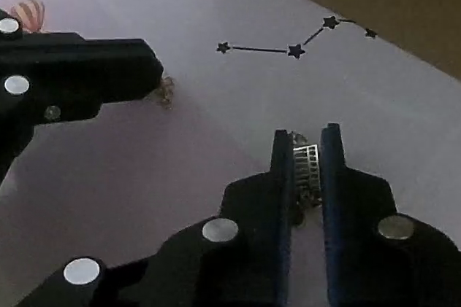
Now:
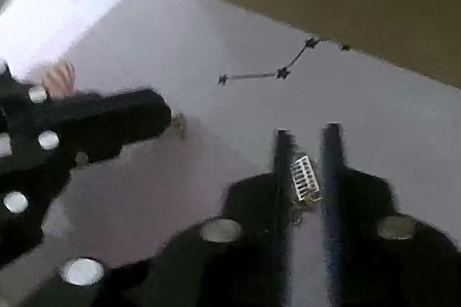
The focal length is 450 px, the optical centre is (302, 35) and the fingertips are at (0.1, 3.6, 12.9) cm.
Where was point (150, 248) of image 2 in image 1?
[143, 242]
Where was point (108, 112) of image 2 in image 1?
[90, 61]
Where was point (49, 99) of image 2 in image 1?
[20, 32]
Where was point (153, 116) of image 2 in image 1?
[141, 73]
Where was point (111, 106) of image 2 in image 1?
[94, 53]
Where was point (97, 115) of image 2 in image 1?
[76, 62]
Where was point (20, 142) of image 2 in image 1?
out of view
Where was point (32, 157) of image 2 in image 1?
out of view
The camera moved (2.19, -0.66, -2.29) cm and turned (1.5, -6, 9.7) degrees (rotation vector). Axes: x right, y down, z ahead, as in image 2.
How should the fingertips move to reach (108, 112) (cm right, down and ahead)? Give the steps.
Match in image 1: (90, 61)
Lens distortion: noticeable, but triangulation still works here
With the camera's turn undone = (90, 61) rotated by (-1.5, 6, -9.7) degrees = (152, 102)
Parallax in x = 152 - 108 = 44 px
Pixels from centre = 152 - 302 = -150 px
Depth = (focal length · move right - pixels from centre · move ahead) / parallax = (450 · 2.19 - (-150) · (-2.29)) / 44 = (985.5 - 343.5) / 44 = 642 / 44 = 14.6 cm
Right of the camera ≈ -6.8 cm
Down from the camera ≈ 2.7 cm
Offset = (right, down, depth) - fingertips = (-6.8, 2.7, 14.6) - (0.1, 3.6, 12.9) = (-6.9, -0.9, 1.7) cm
Between the fingers? no
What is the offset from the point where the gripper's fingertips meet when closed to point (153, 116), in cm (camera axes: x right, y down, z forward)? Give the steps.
Match in image 1: (141, 73)
Lens distortion: small
With the camera's turn undone = (141, 73) rotated by (-1.5, 6, -9.7) degrees = (201, 106)
Parallax in x = 201 - 153 = 48 px
Pixels from centre = 201 - 302 = -101 px
Depth = (focal length · move right - pixels from centre · move ahead) / parallax = (450 · 2.19 - (-101) · (-2.29)) / 48 = (985.5 - 231.29) / 48 = 754.21 / 48 = 15.7 cm
Right of the camera ≈ -5.5 cm
Down from the camera ≈ 3.0 cm
Offset = (right, down, depth) - fingertips = (-5.5, 3.0, 15.7) - (0.1, 3.6, 12.9) = (-5.6, -0.6, 2.8) cm
Between the fingers? no
